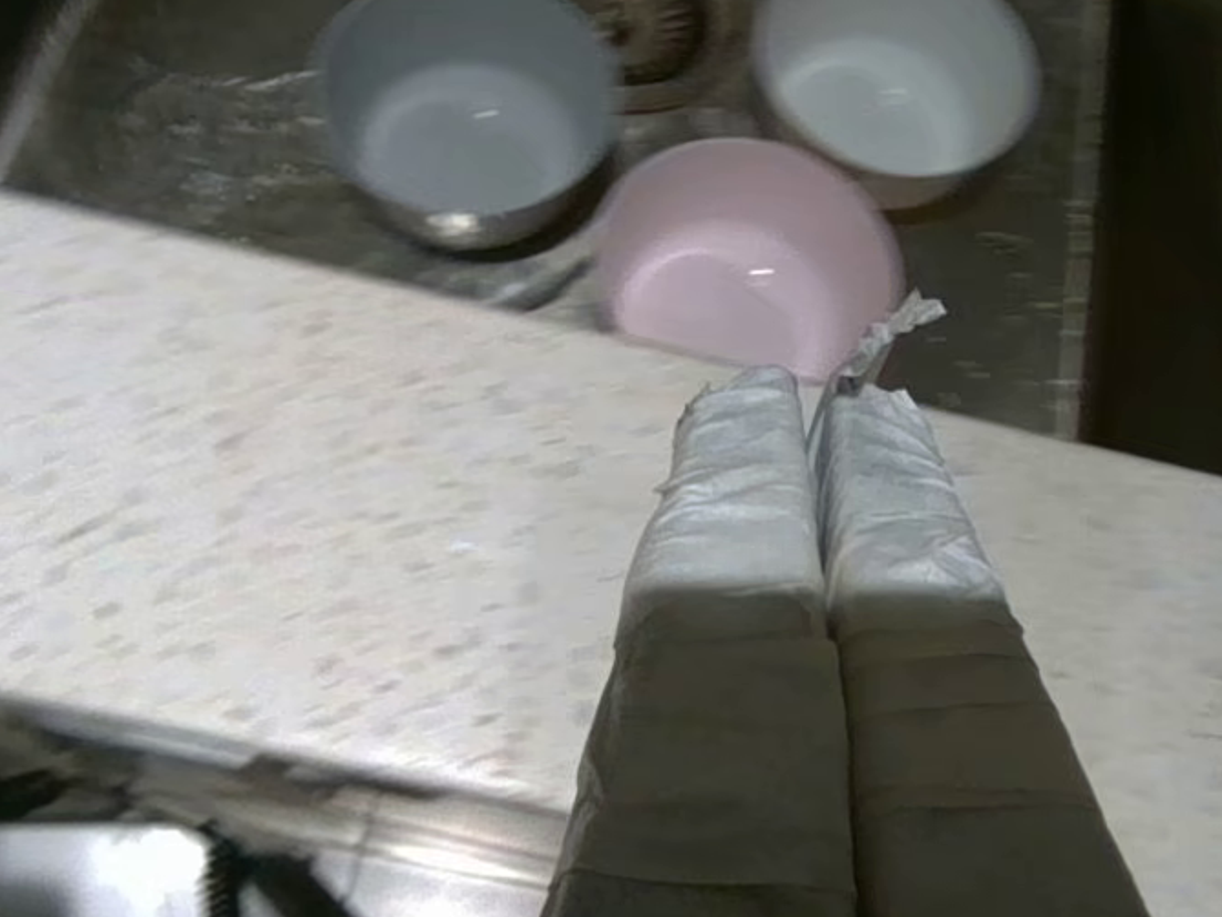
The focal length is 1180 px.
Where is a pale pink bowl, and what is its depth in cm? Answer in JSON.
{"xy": [744, 252], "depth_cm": 51.1}
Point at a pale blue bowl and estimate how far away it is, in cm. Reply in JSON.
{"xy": [464, 103], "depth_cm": 53.1}
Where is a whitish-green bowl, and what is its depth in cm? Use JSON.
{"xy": [895, 70], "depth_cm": 56.5}
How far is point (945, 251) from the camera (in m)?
0.54
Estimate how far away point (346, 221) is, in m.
0.50
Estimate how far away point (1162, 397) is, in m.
0.46
